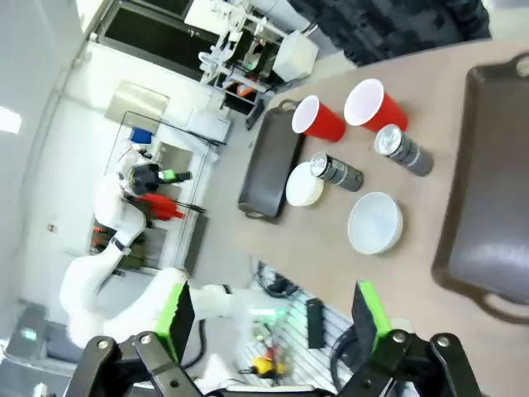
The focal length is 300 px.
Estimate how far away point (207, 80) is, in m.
3.274
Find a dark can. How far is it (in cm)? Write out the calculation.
Location: (327, 169)
Endpoints: (331, 183), (341, 161)
Size in pixels = √((341 − 331)² + (183 − 161)²) = 24 px
Physical size ≈ 4.8 cm
Distance from the camera = focal length × physical size ÷ size in pixels = 300 × 4.8 ÷ 24 = 60.0 cm
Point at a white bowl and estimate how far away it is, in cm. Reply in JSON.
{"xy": [303, 186], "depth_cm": 72.2}
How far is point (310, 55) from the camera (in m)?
2.628
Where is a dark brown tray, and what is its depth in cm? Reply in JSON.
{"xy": [483, 247], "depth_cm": 35.6}
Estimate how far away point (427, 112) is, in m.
0.503
